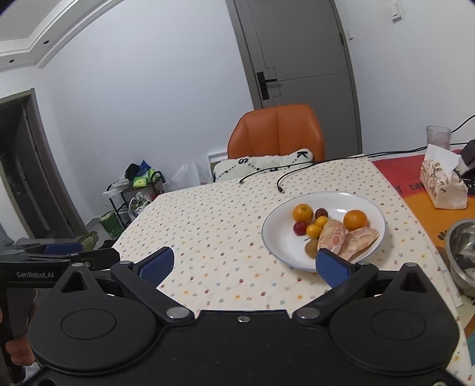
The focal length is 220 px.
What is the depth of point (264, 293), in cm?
29.4
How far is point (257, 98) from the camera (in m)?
1.69
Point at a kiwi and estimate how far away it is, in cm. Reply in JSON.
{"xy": [312, 248], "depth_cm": 31.7}
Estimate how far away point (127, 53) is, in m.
1.55
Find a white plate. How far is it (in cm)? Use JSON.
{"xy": [368, 207], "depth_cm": 34.8}
